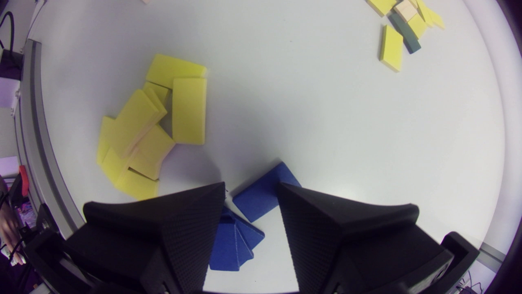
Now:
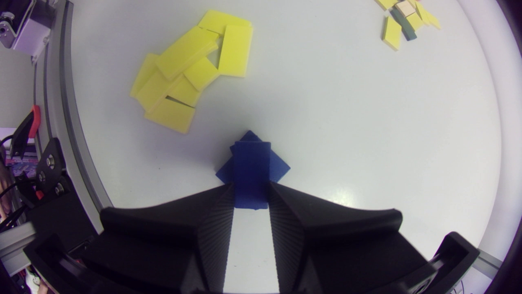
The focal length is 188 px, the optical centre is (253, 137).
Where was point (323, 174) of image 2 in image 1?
hidden
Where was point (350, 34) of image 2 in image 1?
[337, 61]
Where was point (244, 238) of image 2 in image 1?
[229, 288]
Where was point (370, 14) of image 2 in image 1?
[364, 25]
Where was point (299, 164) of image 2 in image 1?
[275, 230]
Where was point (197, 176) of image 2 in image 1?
hidden
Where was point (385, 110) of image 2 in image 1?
[380, 154]
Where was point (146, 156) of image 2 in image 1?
hidden
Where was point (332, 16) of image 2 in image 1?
[313, 36]
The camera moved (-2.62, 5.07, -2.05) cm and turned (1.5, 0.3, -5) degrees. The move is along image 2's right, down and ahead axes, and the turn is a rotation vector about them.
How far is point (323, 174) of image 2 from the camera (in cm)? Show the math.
Match in image 1: hidden, so can't triangulate
Depth by eye ≈ 14.3 cm
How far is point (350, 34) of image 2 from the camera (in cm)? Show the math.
Match in image 1: (337, 61)
Lens distortion: too large to triangulate
Depth by eye ≈ 14.0 cm
